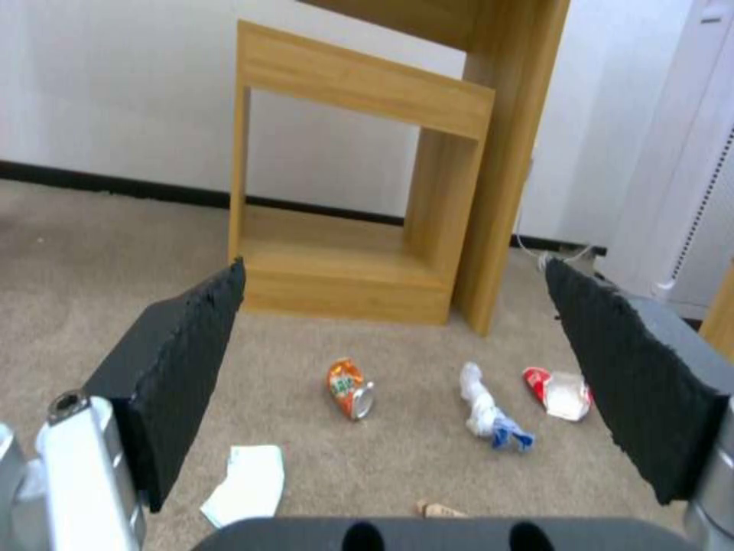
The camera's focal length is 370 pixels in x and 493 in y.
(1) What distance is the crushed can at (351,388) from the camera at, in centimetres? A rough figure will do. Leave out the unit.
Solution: 72
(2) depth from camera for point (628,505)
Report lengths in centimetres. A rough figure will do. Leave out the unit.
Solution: 66
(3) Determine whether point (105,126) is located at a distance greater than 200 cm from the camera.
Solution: no
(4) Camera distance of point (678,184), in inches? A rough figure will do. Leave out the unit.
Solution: 50
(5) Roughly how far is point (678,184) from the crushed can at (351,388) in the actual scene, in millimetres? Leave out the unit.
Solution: 1273
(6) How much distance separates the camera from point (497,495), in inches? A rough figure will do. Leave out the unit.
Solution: 25
